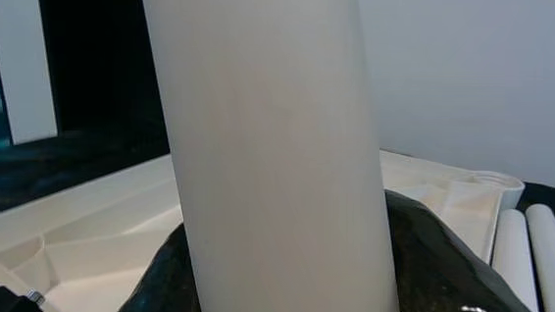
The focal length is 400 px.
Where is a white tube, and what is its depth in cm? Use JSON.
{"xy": [255, 27], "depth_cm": 5.8}
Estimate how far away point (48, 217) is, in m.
0.344
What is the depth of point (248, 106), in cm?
5.9
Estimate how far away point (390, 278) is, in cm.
6.6
